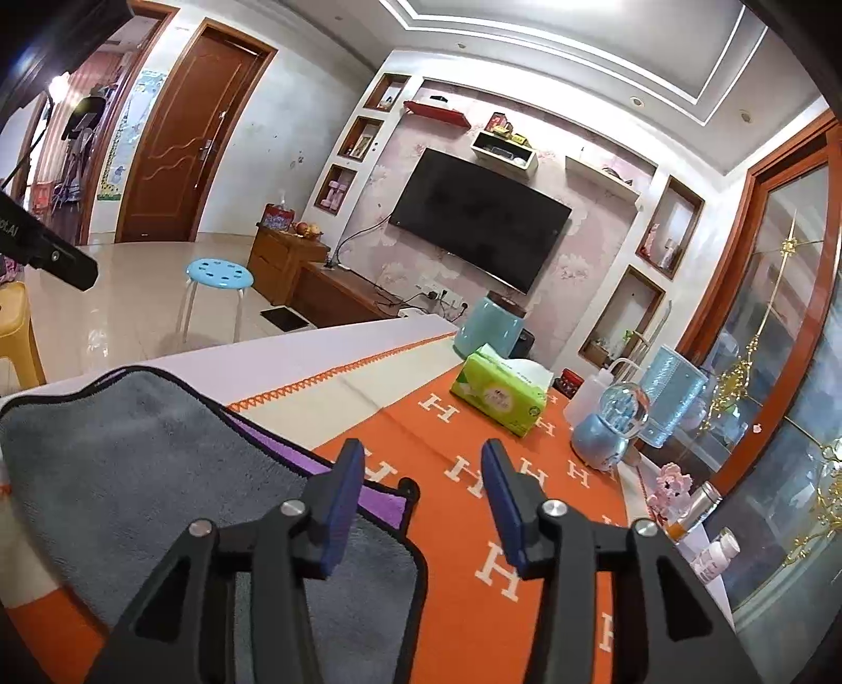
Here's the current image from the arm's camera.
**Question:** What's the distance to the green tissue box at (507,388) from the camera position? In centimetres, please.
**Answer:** 44.0cm from the camera.

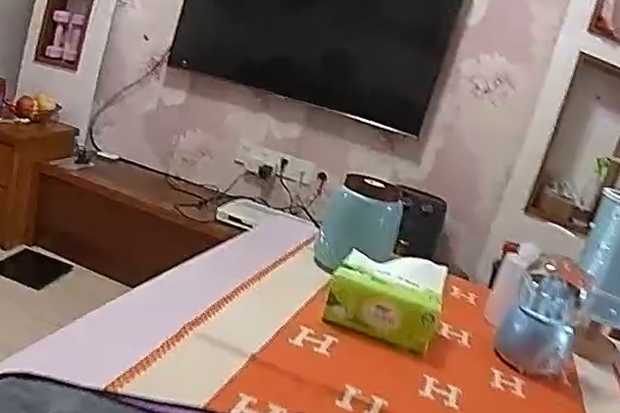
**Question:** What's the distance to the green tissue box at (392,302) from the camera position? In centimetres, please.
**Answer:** 70.3cm from the camera.

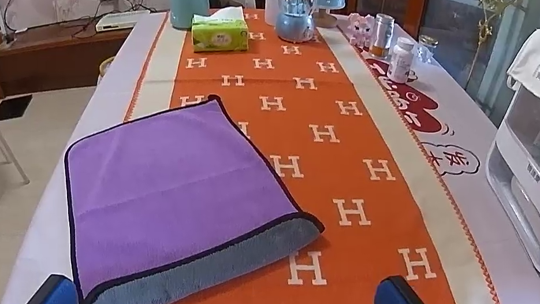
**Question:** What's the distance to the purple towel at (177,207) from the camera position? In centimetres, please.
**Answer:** 45.9cm from the camera.

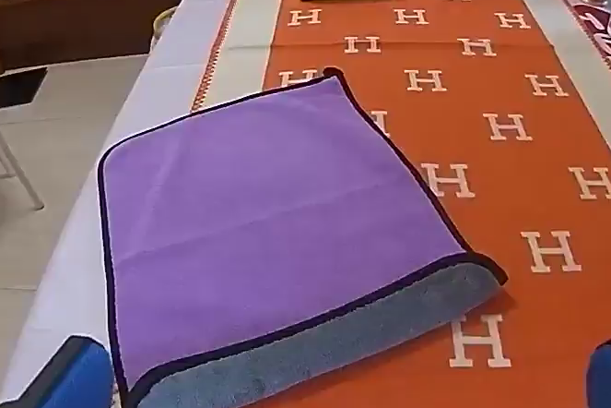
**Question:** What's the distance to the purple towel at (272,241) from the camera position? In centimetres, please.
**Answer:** 47.0cm from the camera.

